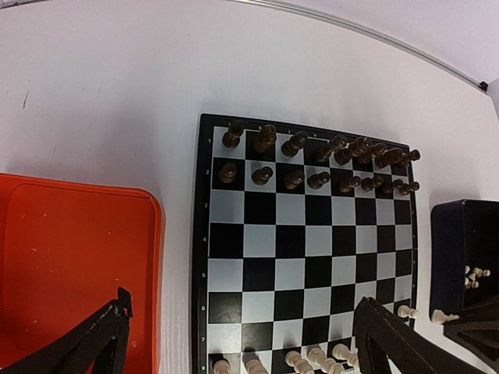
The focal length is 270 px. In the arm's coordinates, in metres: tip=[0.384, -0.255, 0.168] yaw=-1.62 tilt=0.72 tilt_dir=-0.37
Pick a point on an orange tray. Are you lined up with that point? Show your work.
Orange tray: at (79, 241)
Where the gripper would land, going straight down: (200, 275)
Gap right in the image ≈ -0.121 m
Gap up in the image ≈ 0.025 m
Image right, in the arm's axes = (cos(yaw), sin(yaw)) = (cos(-1.62), sin(-1.62)) = (-0.049, -0.999)
Image up, in the arm's axes = (-sin(yaw), cos(yaw)) = (0.999, -0.049)
Move = gap right × image right + gap up × image up = -0.121 × (-0.049, -0.999) + 0.025 × (0.999, -0.049) = (0.031, 0.120) m
Goal = tip + move = (0.384, -0.255) + (0.031, 0.120) = (0.415, -0.135) m
Length of the move = √(0.031² + 0.120²) = 0.124 m
Lined up (within 0.02 m)? 0.124 ≥ 0.02, so no
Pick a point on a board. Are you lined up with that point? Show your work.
Board: at (286, 260)
Where the gripper would land, going straight down: (200, 275)
Gap right in the image ≈ 0.082 m
Gap up in the image ≈ 0.013 m
Image right, in the arm's axes = (cos(yaw), sin(yaw)) = (cos(-1.62), sin(-1.62)) = (-0.049, -0.999)
Image up, in the arm's axes = (-sin(yaw), cos(yaw)) = (0.999, -0.049)
Move = gap right × image right + gap up × image up = 0.082 × (-0.049, -0.999) + 0.013 × (0.999, -0.049) = (0.009, -0.083) m
Goal = tip + move = (0.384, -0.255) + (0.009, -0.083) = (0.393, -0.338) m
Length of the move = √(0.009² + (-0.083)²) = 0.083 m
Lined up (within 0.02 m)? 0.083 ≥ 0.02, so no
